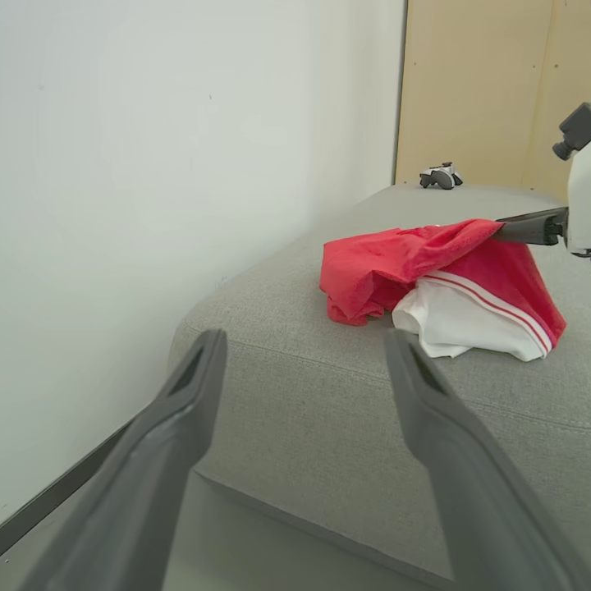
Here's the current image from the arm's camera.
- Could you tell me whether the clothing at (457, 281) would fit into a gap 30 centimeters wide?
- Yes.
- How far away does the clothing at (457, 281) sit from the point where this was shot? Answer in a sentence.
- Relative to the camera, the clothing at (457, 281) sits at a depth of 41.0 centimeters.
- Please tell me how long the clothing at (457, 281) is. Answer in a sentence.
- From one end to the other, the clothing at (457, 281) is roughly 24.1 centimeters.
